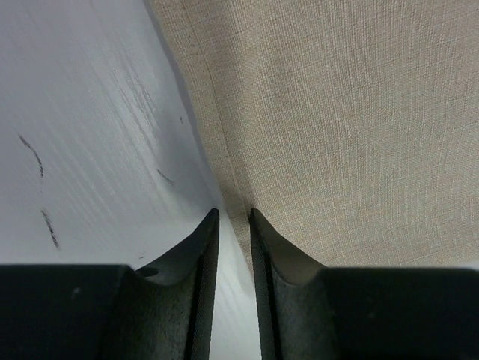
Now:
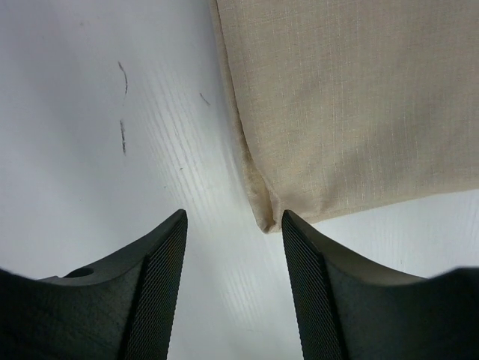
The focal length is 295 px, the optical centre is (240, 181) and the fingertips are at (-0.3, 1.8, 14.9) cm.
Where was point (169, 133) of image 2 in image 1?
[118, 222]
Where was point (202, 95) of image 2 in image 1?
[160, 172]
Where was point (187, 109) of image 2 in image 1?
[142, 191]
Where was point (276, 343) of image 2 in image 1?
out of view
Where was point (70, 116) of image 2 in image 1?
out of view
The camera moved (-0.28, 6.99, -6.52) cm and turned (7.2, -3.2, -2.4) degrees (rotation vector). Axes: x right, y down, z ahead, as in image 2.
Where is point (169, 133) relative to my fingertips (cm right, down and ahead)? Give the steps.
Same point in image 1: (118, 222)
Lens distortion: small
With the camera's turn undone = (118, 222) rotated by (-7.2, 3.2, 2.4) degrees = (132, 254)
Shift in y = 254 − 133 = 121 px
Pixels from centre = 254 − 181 = 73 px
Depth = (focal length × move down − pixels from centre × move ahead) ÷ shift = (295 × 6.99 − 73 × (-6.52)) ÷ 121 = (2062.05 − (-475.96)) ÷ 121 = 2538.01 ÷ 121 = 21.0 cm
Right of the camera = (x − centre x) × depth ÷ focal length = (169 − 240) × 21.0 ÷ 295 = -5.1 cm
Down from the camera = (y − centre y) × depth ÷ focal length = (133 − 181) × 21.0 ÷ 295 = -3.4 cm
From the fingertips = (right, down, depth) − fingertips = (-5.1, -3.4, 21.0) − (-0.3, 1.8, 14.9) = (-4.8, -5.2, 6.1) cm
Would closing now pinch that exact spot? no
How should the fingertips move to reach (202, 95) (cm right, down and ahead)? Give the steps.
Same point in image 1: (160, 172)
Lens distortion: small
With the camera's turn undone = (160, 172) rotated by (-7.2, 3.2, 2.4) degrees = (177, 206)
Shift in y = 206 − 95 = 111 px
Pixels from centre = 206 − 181 = 25 px
Depth = (focal length × move down − pixels from centre × move ahead) ÷ shift = (295 × 6.99 − 25 × (-6.52)) ÷ 111 = (2062.05 − (-163)) ÷ 111 = 2225.05 ÷ 111 = 20.0 cm
Right of the camera = (x − centre x) × depth ÷ focal length = (202 − 240) × 20.0 ÷ 295 = -2.6 cm
Down from the camera = (y − centre y) × depth ÷ focal length = (95 − 181) × 20.0 ÷ 295 = -5.8 cm
From the fingertips = (right, down, depth) − fingertips = (-2.6, -5.8, 20.0) − (-0.3, 1.8, 14.9) = (-2.3, -7.6, 5.1) cm
Would closing now pinch that exact spot? no
